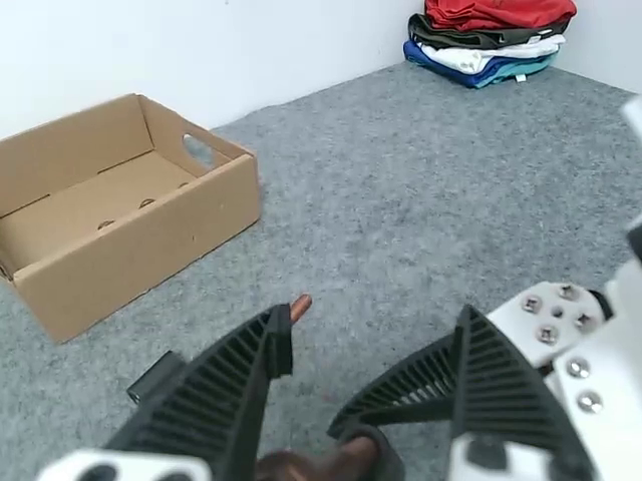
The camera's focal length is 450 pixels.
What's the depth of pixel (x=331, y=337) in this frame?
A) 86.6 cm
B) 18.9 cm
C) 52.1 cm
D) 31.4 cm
D)
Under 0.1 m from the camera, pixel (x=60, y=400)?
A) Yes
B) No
B)
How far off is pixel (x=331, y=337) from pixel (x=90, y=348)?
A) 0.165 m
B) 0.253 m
A)
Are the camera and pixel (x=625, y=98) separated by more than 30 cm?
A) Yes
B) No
A)
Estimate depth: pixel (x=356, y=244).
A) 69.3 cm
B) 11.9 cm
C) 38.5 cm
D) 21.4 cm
C)
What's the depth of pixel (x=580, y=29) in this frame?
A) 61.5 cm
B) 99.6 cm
A)
